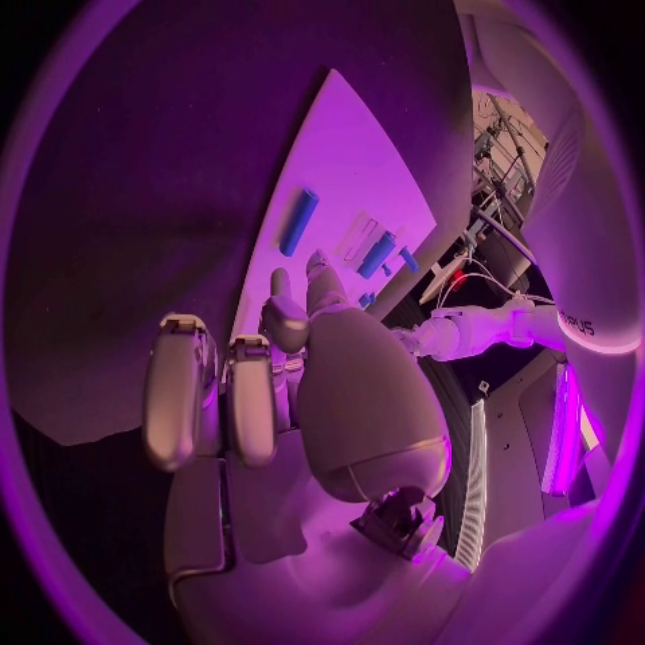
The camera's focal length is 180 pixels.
The camera is separated from the surface at x=341, y=272 by 0.260 m.
Comparing the surface at x=274, y=225 and the surface at x=174, y=217, the smaller distance from the camera belongs to the surface at x=174, y=217.
Given the surface at x=449, y=192 and the slim blue bar located at x=298, y=221, the farther one from the lens is the surface at x=449, y=192.
Of the surface at x=250, y=145 and the surface at x=278, y=176, the camera is farther from the surface at x=278, y=176.
The slim blue bar located at x=298, y=221 lies at a distance from the surface at x=449, y=192 of about 0.340 m.
The surface at x=433, y=219 lies at roughly 0.313 m from the camera.
The segment joining the surface at x=174, y=217 and the surface at x=433, y=219 has a length of 0.421 m.
